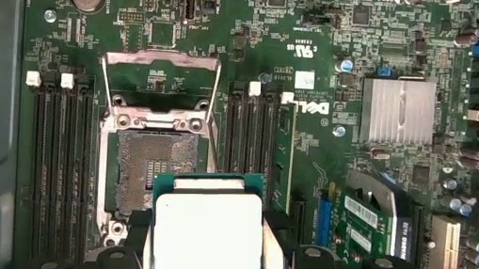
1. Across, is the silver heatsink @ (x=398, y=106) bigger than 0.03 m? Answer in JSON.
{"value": true}
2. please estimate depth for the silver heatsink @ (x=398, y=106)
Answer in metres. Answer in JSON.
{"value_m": 0.24}
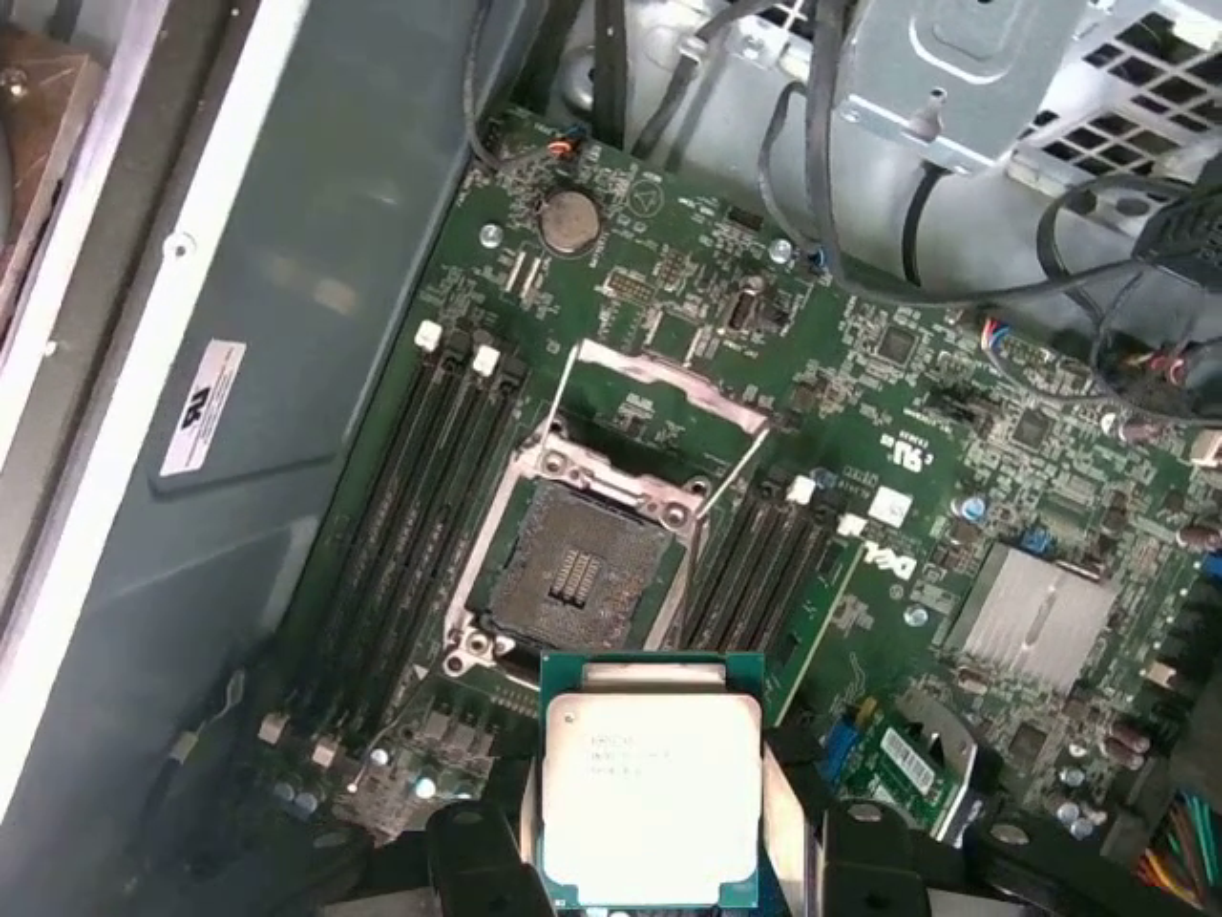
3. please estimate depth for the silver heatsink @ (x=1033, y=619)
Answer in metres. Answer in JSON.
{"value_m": 0.27}
